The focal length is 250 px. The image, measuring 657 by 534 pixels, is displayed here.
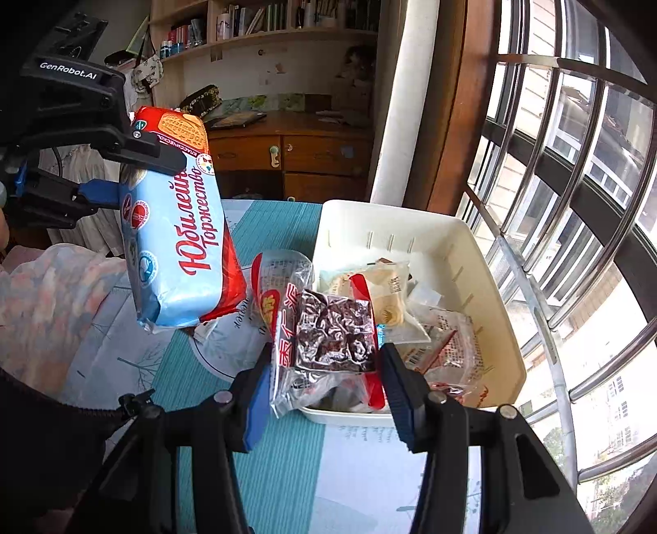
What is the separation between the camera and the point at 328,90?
105.5 cm

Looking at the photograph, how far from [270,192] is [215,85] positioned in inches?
31.73

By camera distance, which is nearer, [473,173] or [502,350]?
[502,350]

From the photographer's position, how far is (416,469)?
208 mm

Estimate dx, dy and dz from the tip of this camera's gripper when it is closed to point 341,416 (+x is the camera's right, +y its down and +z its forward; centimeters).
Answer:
(0.9, 6.7, 4.8)

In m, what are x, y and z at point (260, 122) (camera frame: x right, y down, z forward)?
(-0.312, -0.727, 0.933)

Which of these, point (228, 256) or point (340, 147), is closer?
point (228, 256)

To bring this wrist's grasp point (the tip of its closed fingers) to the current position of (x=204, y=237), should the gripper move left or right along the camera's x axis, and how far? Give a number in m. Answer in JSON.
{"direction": "left", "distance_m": 0.058}

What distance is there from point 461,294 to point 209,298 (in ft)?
1.235

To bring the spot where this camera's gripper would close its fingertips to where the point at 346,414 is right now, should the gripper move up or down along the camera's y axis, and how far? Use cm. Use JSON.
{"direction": "down", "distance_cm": 6.5}

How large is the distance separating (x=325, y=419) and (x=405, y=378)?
153 mm

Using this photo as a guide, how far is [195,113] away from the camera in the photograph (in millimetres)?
1007

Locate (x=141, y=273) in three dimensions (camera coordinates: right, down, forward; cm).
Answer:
(-7.8, -0.4, 8.3)

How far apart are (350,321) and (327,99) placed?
1.408m

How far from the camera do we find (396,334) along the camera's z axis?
262mm

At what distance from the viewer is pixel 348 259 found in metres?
0.420

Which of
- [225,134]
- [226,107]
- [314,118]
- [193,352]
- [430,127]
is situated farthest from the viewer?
[226,107]

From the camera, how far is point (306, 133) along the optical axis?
2.632 ft

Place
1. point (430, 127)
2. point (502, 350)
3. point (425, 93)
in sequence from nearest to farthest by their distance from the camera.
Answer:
point (502, 350) < point (425, 93) < point (430, 127)

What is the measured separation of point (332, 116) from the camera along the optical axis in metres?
0.989

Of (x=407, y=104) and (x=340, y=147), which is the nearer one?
(x=407, y=104)

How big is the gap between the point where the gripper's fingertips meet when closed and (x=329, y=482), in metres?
0.183

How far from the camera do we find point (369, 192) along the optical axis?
2.457 feet

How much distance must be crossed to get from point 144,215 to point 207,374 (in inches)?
9.63

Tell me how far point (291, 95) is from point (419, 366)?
4.746 ft

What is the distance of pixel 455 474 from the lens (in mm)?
41

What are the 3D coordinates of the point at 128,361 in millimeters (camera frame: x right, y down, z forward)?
(-290, 112, 265)
